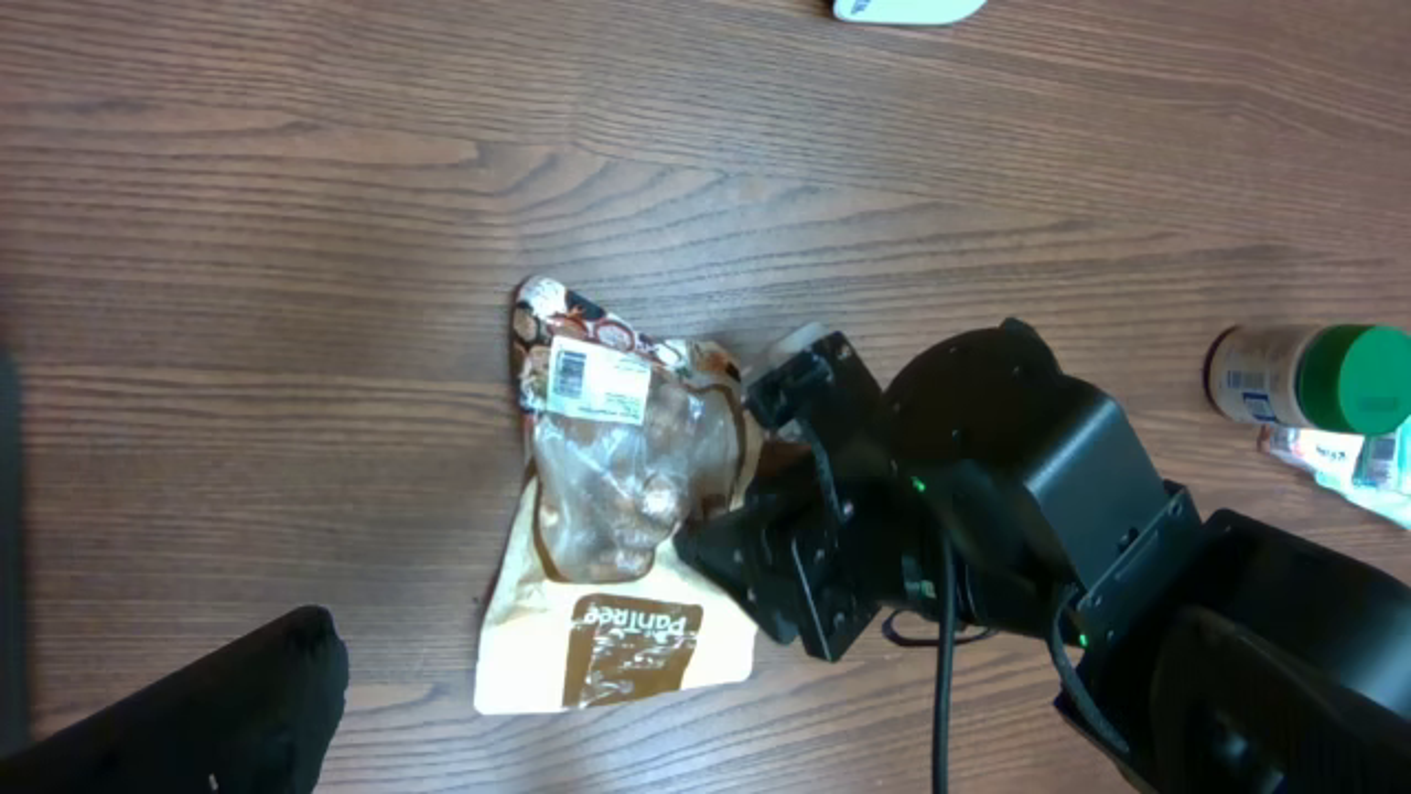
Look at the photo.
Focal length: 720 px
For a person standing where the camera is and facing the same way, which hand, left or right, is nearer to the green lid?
right
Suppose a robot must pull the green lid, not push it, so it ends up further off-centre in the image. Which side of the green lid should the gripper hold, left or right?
right
